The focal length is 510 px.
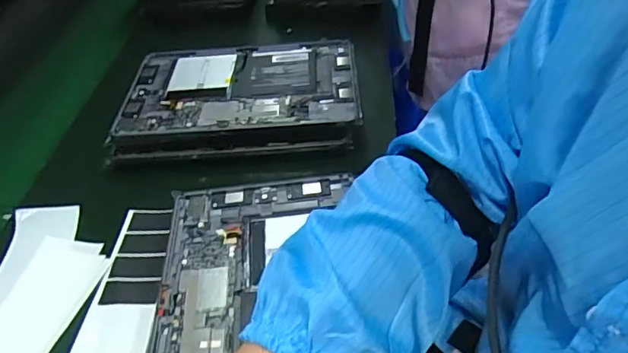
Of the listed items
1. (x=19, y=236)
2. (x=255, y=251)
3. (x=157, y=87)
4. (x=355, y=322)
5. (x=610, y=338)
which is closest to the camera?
(x=610, y=338)

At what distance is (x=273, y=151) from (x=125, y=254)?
178 millimetres

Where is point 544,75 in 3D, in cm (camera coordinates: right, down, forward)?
(11.1, -4.8, 24.6)

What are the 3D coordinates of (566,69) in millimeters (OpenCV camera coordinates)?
(118, -50, 238)

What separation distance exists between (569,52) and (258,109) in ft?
1.178

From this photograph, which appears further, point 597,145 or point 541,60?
point 541,60

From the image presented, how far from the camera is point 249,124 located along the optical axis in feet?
1.734

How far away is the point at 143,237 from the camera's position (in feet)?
1.585

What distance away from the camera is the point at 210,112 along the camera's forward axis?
0.550m

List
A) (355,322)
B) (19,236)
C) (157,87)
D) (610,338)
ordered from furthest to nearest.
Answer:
(157,87)
(19,236)
(355,322)
(610,338)

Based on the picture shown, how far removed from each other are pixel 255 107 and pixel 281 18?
0.303 meters

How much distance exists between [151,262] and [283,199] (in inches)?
5.15

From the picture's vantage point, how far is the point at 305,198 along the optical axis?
46.7 cm

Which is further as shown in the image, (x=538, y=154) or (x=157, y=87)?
(x=157, y=87)

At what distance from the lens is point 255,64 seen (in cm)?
61.6

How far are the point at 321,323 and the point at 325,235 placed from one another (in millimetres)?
57

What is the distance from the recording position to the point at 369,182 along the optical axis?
33.6 cm

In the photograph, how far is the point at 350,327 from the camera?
0.279m

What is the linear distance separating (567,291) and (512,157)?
8.0cm

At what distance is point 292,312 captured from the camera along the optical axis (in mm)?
282

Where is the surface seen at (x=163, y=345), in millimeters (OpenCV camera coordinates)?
(-109, 121, 368)

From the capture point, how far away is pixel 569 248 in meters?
0.225

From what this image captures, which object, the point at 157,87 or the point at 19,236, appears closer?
the point at 19,236
